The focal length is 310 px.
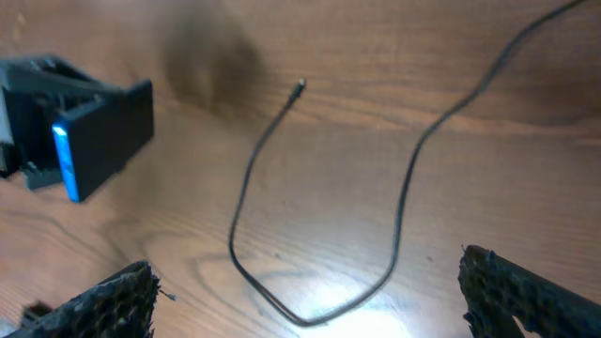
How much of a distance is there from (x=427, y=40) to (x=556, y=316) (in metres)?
0.343

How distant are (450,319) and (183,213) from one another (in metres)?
0.362

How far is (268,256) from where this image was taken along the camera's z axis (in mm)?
383

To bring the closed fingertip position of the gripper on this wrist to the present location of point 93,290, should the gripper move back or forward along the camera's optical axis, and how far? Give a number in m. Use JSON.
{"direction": "back", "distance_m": 0.021}

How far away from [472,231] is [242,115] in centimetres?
31.5

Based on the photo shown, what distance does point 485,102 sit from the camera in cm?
30.8

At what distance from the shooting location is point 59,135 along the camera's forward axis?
0.724 feet

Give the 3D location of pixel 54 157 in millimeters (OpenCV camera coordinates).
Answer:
(-249, -11, 310)

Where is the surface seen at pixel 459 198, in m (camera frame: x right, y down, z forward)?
(0.163, 0.031, 0.304)

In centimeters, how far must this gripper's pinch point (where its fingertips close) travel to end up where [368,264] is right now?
25.9

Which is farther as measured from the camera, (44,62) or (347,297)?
(347,297)

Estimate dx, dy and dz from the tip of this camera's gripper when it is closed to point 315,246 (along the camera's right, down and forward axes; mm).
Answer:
(21, 58, 265)

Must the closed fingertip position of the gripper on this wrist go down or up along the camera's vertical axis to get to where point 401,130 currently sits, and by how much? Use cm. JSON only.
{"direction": "up", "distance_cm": 7.5}

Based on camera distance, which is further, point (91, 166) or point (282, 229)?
point (282, 229)

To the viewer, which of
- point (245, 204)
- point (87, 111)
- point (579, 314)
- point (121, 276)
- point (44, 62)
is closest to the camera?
point (579, 314)

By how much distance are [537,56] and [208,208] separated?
1.384 feet

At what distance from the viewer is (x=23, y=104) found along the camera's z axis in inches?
10.55

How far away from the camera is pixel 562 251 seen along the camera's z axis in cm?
26.5

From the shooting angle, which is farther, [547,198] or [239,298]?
[239,298]

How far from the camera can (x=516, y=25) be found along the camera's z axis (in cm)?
30.6

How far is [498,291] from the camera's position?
7.7 centimetres

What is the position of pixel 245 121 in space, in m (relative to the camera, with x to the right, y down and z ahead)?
(-0.073, -0.064, 0.428)

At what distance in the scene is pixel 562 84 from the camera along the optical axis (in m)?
0.284

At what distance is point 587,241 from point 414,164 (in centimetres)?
15.6

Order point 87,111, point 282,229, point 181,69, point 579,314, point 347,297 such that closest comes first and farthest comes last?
point 579,314, point 87,111, point 347,297, point 282,229, point 181,69

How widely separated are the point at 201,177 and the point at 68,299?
0.351 m

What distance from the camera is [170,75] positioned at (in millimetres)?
506
